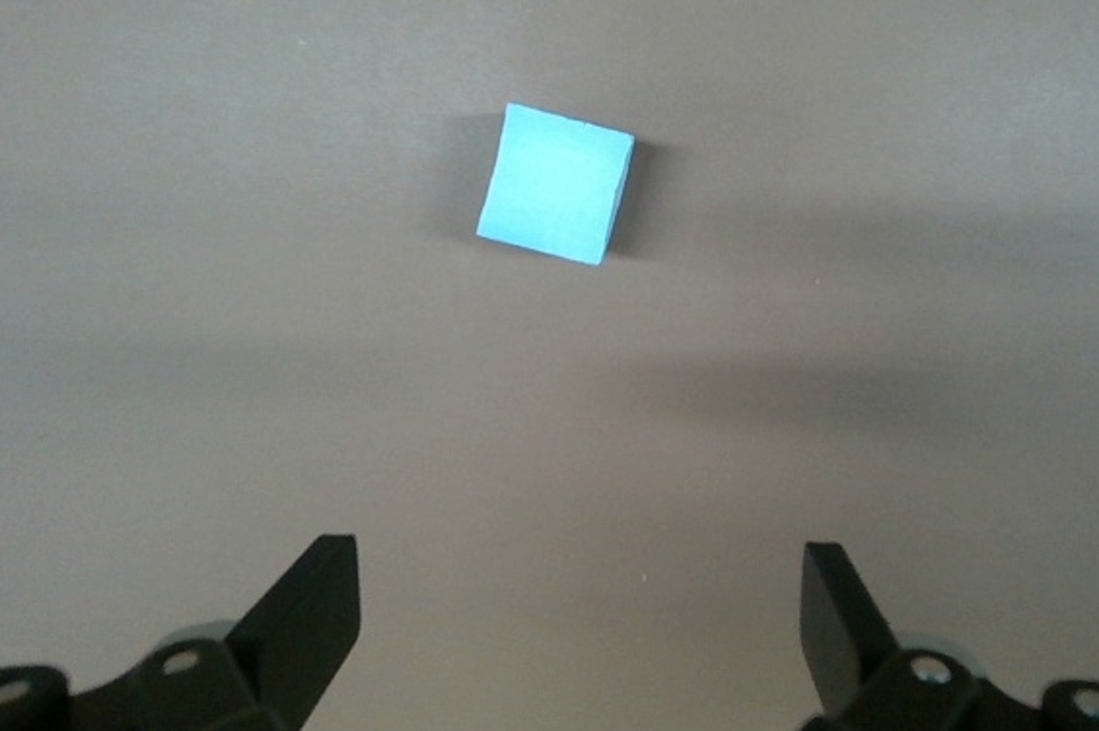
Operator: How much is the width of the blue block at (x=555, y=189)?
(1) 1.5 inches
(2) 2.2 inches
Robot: 2
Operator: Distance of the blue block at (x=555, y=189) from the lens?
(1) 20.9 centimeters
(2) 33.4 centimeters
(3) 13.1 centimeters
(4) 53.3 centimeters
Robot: 2
